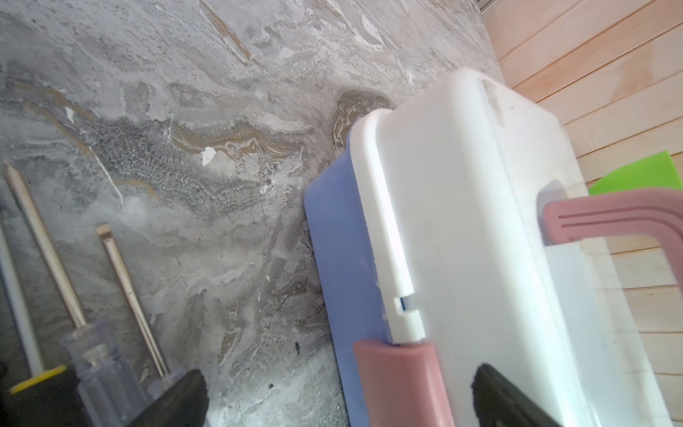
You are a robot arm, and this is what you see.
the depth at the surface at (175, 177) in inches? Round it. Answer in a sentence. That's 6 inches.
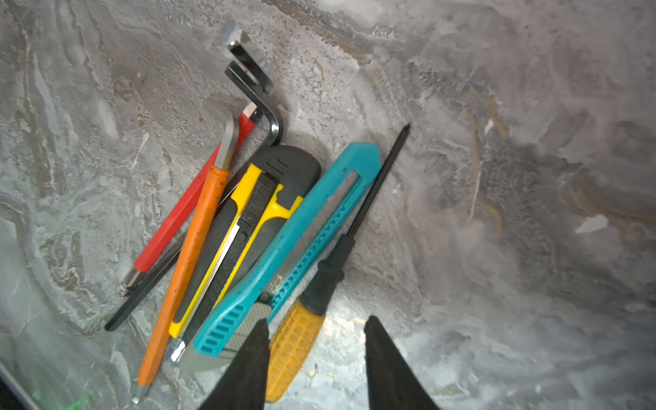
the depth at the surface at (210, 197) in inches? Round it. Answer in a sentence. That's 5 inches.
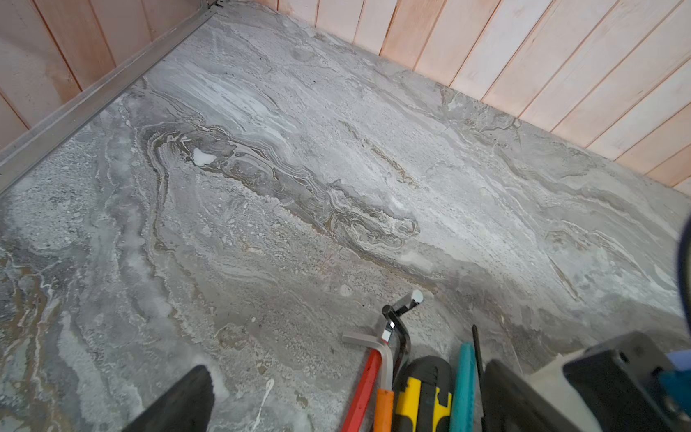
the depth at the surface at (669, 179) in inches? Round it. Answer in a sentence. That's 20 inches.
